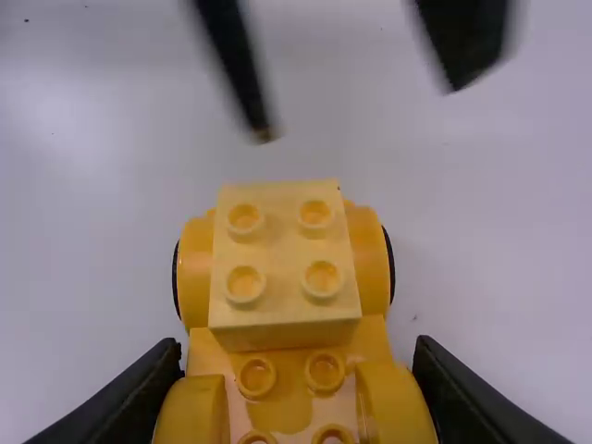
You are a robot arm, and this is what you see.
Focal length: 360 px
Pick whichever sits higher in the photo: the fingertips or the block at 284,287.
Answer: The block at 284,287.
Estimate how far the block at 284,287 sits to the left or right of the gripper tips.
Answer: 0.003 meters to the left.
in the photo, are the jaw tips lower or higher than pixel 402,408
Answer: Higher.
